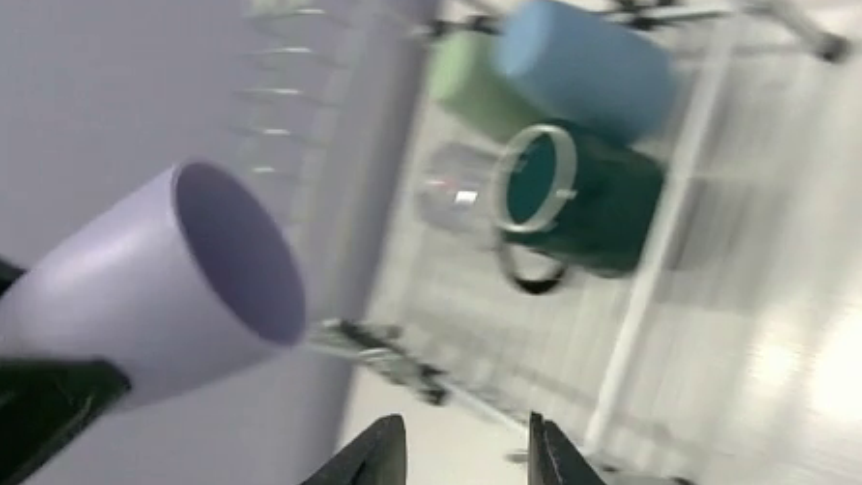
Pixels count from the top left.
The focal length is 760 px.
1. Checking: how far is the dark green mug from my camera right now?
approximately 44.8 centimetres
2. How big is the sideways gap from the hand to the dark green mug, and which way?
right: 5.4 centimetres
